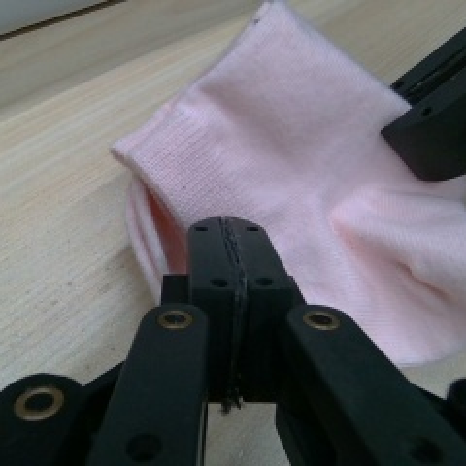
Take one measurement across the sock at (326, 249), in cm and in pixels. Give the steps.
Actual span ≈ 8.3 cm
Edges: (179, 96), (432, 359)
Span in the image = √((432 - 179)² + (359 - 96)²) = 365 px
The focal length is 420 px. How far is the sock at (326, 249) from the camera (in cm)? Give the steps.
Distance = focal length · actual span / span in the image = 420 · 8.3 / 365 = 9.6 cm
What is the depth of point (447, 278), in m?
0.090
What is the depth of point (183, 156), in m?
0.096
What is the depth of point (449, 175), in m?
0.105
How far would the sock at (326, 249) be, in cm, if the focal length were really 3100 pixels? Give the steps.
Distance = focal length · actual span / span in the image = 3100 · 8.3 / 365 = 70.5 cm
